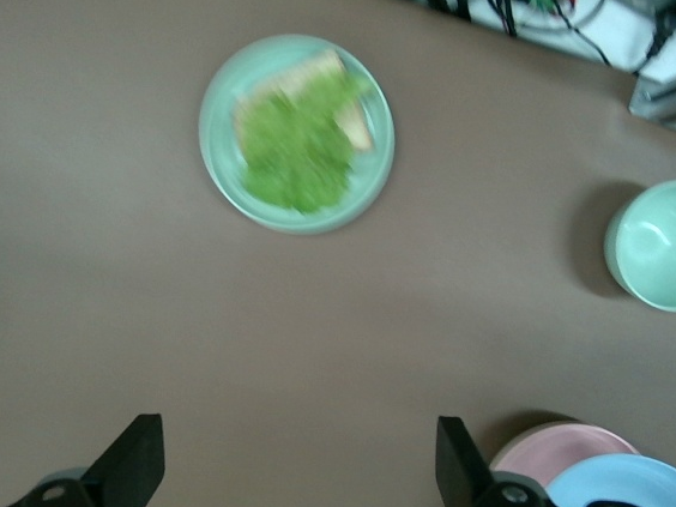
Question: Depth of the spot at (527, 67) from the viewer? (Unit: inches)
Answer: around 20.8 inches

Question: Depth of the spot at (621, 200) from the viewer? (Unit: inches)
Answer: around 21.2 inches

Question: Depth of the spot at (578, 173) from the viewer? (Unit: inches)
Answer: around 21.0 inches

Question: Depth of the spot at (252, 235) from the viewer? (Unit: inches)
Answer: around 20.1 inches

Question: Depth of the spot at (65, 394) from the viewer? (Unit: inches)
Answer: around 19.6 inches

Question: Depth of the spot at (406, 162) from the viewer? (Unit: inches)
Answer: around 20.5 inches

